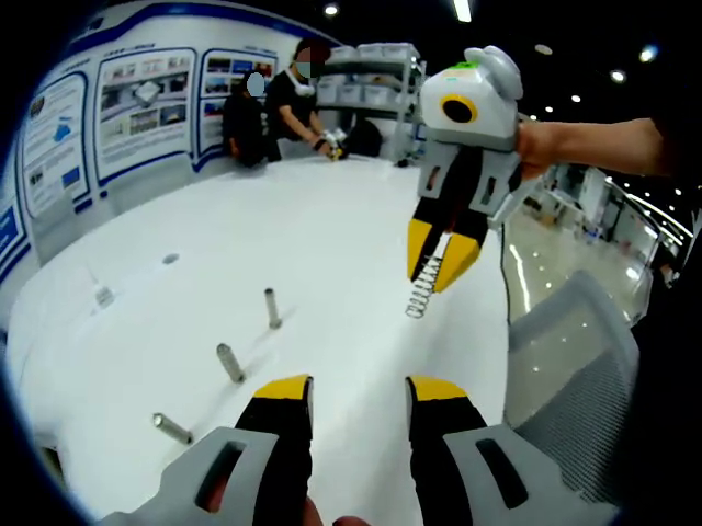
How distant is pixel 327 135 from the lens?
1260mm

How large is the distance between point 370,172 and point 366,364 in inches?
41.49

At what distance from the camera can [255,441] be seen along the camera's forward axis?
0.171 ft

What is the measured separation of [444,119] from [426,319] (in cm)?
25.9

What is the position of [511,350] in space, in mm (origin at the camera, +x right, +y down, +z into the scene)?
(246, 128, 290)

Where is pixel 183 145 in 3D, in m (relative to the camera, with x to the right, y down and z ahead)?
(-1.499, -1.081, 1.414)

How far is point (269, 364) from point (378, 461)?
0.15 metres

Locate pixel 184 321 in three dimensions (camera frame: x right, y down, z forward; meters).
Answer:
(-0.234, 0.073, 0.253)

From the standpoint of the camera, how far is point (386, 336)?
0.29 meters

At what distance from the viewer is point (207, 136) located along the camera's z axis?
1.59 m

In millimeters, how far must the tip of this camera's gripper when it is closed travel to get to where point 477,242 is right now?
119

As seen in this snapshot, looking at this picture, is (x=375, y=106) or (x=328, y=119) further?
(x=328, y=119)

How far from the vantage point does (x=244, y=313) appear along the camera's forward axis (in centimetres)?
28.6

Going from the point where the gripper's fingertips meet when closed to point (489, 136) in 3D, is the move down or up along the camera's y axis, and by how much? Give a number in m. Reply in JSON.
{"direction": "up", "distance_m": 0.158}

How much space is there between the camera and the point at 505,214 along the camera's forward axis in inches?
5.77

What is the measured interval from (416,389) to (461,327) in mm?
257

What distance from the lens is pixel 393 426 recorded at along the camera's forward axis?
0.19 metres

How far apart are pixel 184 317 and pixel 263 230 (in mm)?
274

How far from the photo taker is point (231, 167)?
2023mm

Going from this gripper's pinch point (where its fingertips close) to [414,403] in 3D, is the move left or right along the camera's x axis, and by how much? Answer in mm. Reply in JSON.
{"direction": "right", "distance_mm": 20}

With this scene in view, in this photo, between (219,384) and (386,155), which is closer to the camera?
(219,384)

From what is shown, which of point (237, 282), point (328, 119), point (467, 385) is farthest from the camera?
point (328, 119)

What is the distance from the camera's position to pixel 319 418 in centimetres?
19.0

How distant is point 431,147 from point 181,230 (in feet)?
1.86

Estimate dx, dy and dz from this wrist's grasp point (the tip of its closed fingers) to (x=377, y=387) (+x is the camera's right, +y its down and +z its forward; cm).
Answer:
(2.1, 6.9, 11.0)

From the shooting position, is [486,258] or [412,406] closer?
[412,406]

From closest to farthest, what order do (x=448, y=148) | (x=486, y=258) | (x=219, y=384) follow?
1. (x=448, y=148)
2. (x=219, y=384)
3. (x=486, y=258)
